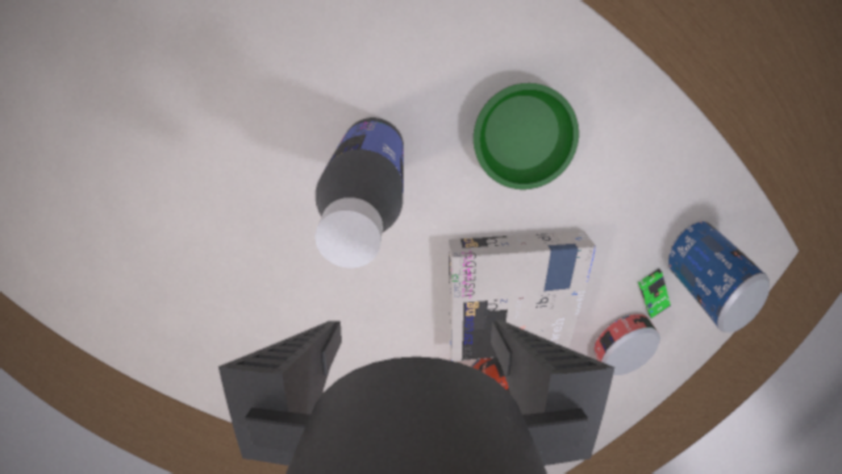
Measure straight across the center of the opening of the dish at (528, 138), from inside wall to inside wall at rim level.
about 3 in
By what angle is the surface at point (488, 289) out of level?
about 0 degrees
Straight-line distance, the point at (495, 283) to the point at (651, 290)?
about 8 in
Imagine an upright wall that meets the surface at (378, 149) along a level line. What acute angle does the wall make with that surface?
about 0 degrees
